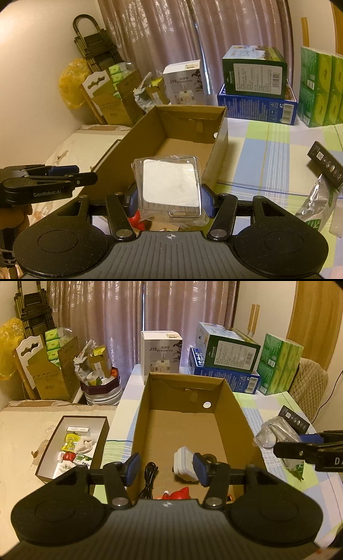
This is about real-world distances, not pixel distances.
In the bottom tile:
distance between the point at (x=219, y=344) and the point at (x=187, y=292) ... 108.8 centimeters
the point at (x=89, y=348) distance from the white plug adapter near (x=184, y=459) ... 103.7 centimeters
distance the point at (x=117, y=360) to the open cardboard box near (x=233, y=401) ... 146.4 centimeters
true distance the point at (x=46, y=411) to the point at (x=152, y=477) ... 95.1 centimeters
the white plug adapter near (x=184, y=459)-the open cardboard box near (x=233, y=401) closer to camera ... the white plug adapter
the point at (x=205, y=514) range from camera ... 5.2 centimeters
